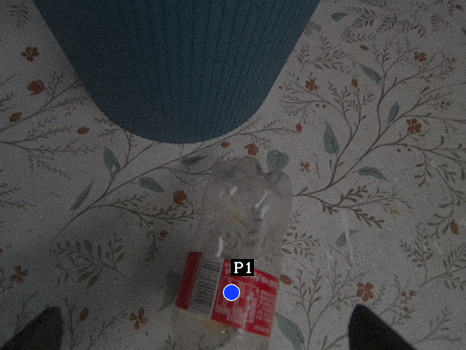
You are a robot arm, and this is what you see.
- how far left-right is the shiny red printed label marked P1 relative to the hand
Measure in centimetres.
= 1.7 to the right
